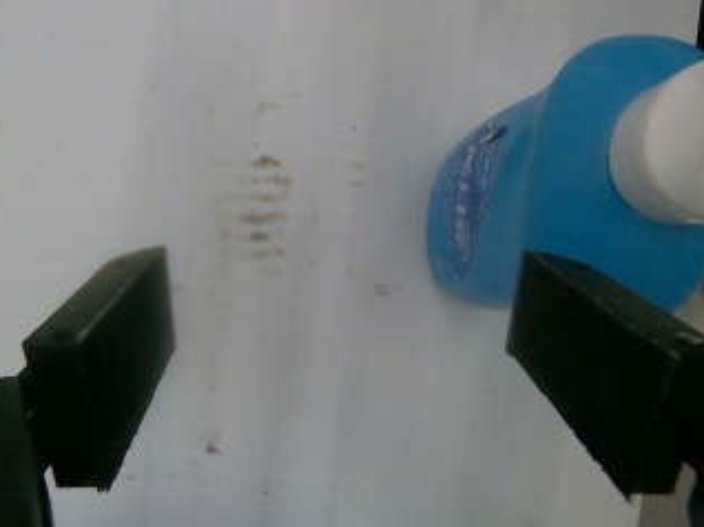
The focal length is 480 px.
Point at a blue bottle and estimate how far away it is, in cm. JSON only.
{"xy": [508, 200], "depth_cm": 15.6}
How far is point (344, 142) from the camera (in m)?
0.285
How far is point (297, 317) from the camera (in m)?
0.291
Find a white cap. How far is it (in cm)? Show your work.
Pixel: (687, 142)
Edges: (686, 69), (686, 222)
Apparent size = 222 - 69 = 153 px
Physical size ≈ 3.0 cm
Distance = focal length · physical size / apparent size = 480 · 3.0 / 153 = 9.4 cm
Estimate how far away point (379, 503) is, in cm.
29.0
